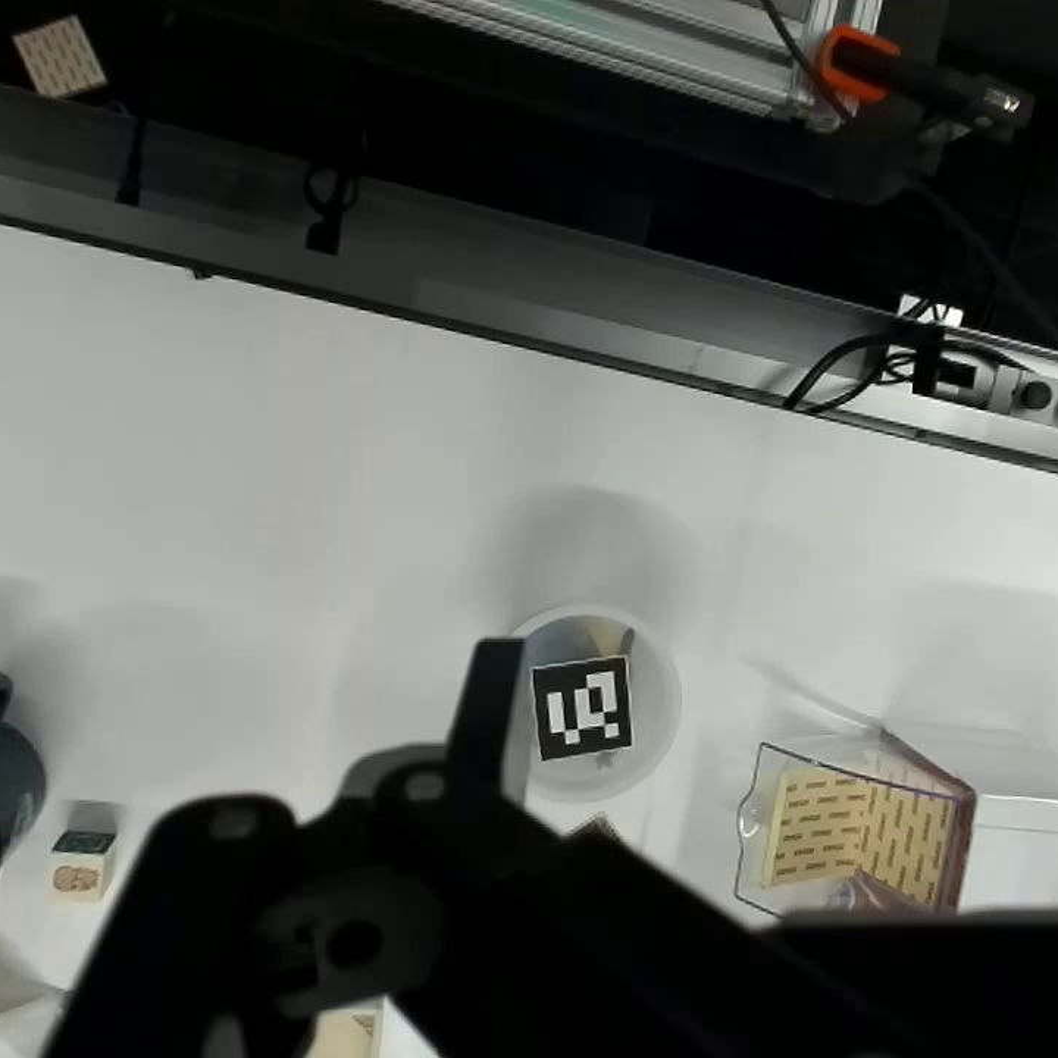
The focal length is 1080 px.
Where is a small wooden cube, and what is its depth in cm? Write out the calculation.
Location: (83, 850)
Edge pixels: (75, 900), (84, 830)
Size in pixels = √((84 − 75)² + (900 − 830)²) = 71 px
Real size ≈ 3.9 cm
Distance from the camera = focal length × real size ÷ size in pixels = 1080 × 3.9 ÷ 71 = 59.3 cm
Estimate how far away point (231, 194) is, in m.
0.702
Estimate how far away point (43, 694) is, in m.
0.637
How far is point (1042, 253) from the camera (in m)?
1.585
